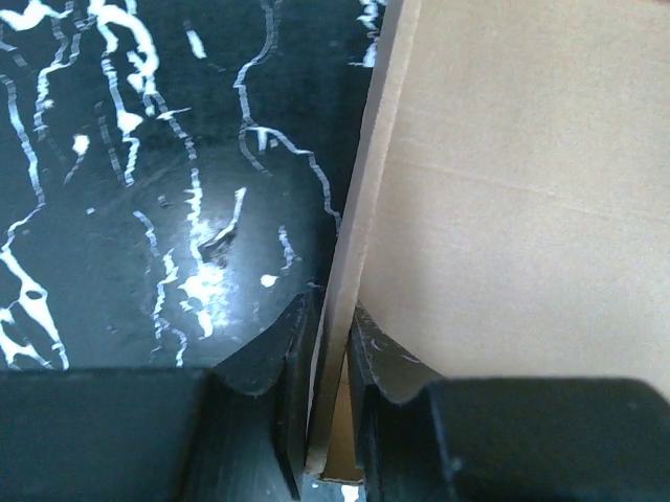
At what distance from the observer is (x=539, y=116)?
0.16m

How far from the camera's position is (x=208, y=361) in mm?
176

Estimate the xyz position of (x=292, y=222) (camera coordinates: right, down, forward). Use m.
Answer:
(-0.018, -0.013, 0.167)

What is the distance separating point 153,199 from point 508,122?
0.14 meters

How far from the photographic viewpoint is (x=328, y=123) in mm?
161

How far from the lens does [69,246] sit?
164 mm

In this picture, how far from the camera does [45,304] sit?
168 mm

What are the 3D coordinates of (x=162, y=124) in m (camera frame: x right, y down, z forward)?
(-0.068, -0.051, 0.158)

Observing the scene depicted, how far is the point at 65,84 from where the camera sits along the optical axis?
0.15 metres

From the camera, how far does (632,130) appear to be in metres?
0.17

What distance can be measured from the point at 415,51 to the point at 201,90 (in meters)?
0.08

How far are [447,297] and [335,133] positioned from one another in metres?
0.08

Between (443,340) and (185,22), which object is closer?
(185,22)

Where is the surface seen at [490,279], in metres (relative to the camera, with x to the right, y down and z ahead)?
(0.065, 0.011, 0.173)

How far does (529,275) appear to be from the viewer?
0.17 metres

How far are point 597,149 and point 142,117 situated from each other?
0.18m

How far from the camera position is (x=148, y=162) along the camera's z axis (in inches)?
6.31

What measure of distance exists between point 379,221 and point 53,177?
130 mm

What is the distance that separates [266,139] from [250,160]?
0.034 ft
